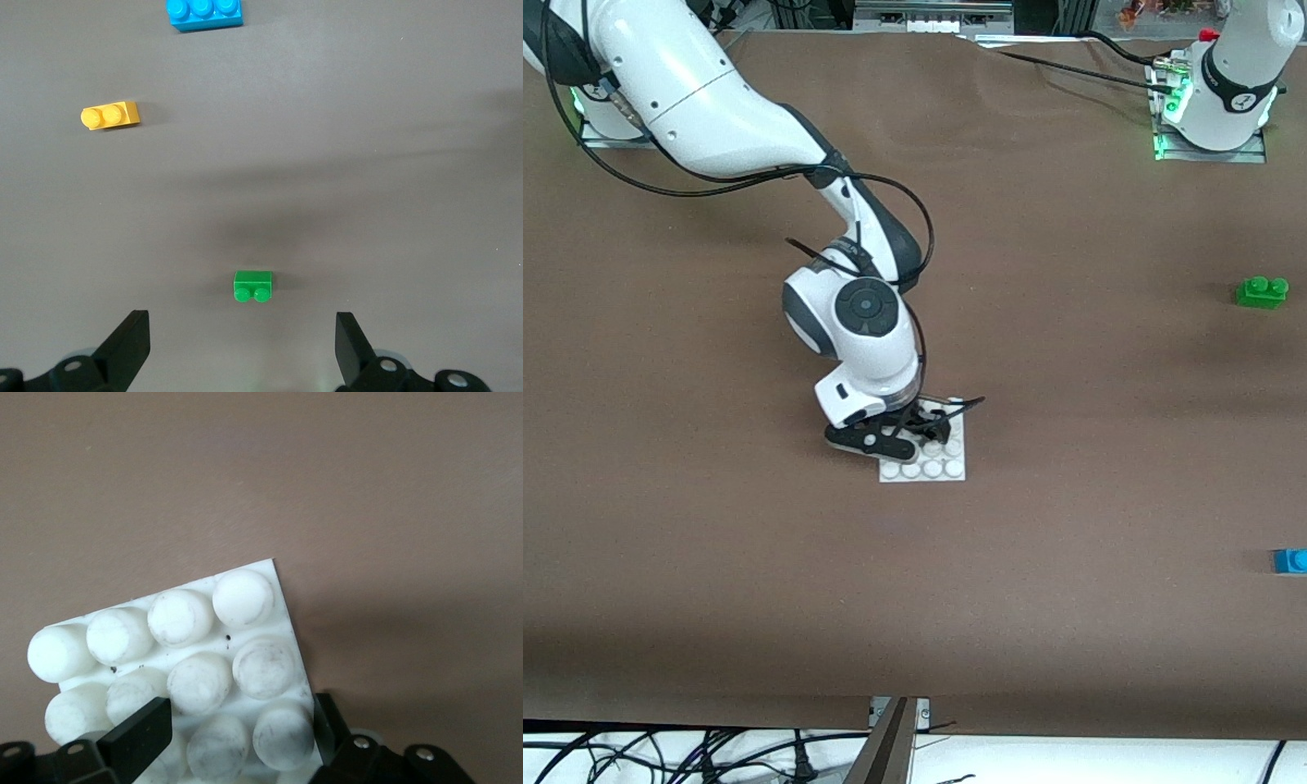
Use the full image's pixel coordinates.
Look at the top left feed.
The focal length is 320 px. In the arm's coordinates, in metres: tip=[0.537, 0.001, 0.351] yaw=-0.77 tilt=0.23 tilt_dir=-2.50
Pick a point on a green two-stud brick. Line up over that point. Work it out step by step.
Green two-stud brick: at (252, 287)
Where the gripper would land: (264, 170)
Error right in the image ≈ -0.021 m
Error up in the image ≈ -0.185 m
Image right, in the arm's axes = (cos(yaw), sin(yaw)) = (cos(-0.77), sin(-0.77)) = (0.718, -0.696)
Image up, in the arm's axes = (-sin(yaw), cos(yaw)) = (0.696, 0.718)
Move = error right × image right + error up × image up = -0.021 × (0.718, -0.696) + (-0.185) × (0.696, 0.718) = (-0.144, -0.118) m
Target = tip + move = (0.537, 0.001) + (-0.144, -0.118) = (0.393, -0.117) m
Length of the move = √((-0.144)² + (-0.118)²) = 0.186 m
Lined up before moving (within 0.02 m)? 0.186 ≥ 0.02, so no
